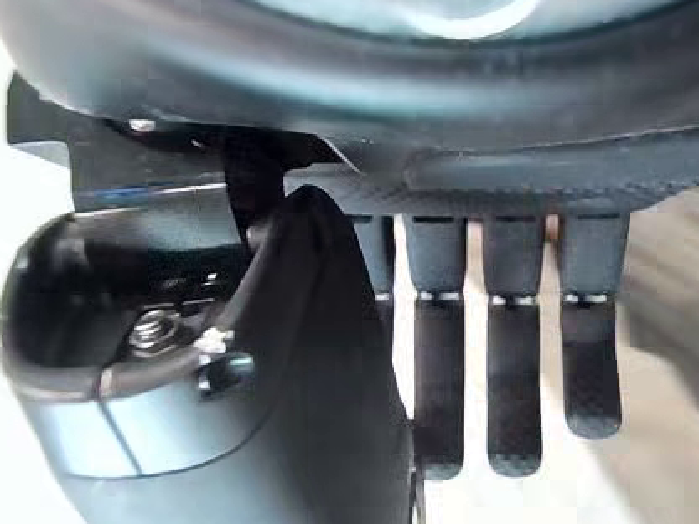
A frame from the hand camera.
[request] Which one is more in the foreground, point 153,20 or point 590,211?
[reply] point 153,20
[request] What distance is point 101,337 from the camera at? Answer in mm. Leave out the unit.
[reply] 57
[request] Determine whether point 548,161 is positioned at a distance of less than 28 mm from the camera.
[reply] nope
